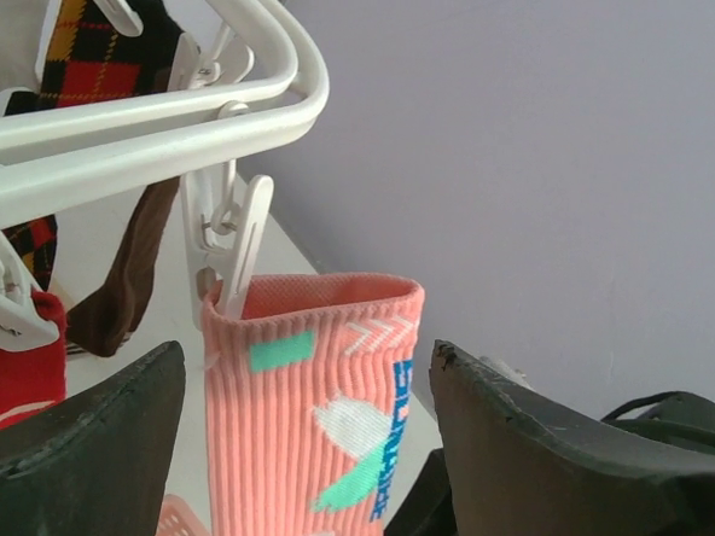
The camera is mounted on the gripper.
If you covered the right half of this photo with your hand, would most of the dark brown sock at pixel (117, 290) still be visible?
1. no
2. yes
2. yes
If only the left half of the picture were kept, would the dark brown sock at pixel (117, 290) be cropped out?
1. no
2. yes
1. no
Is it false that the white clip at pixel (226, 236) sits left of the photo's centre?
1. no
2. yes
1. no
Say someone nudges the white clip at pixel (226, 236) straight toward the middle of the picture. Would it slide left or right?
1. right
2. left
1. right
Is the sign of range_to(the white clip at pixel (226, 236)) minus range_to(the dark brown sock at pixel (117, 290)) negative or positive?
1. positive
2. negative
2. negative
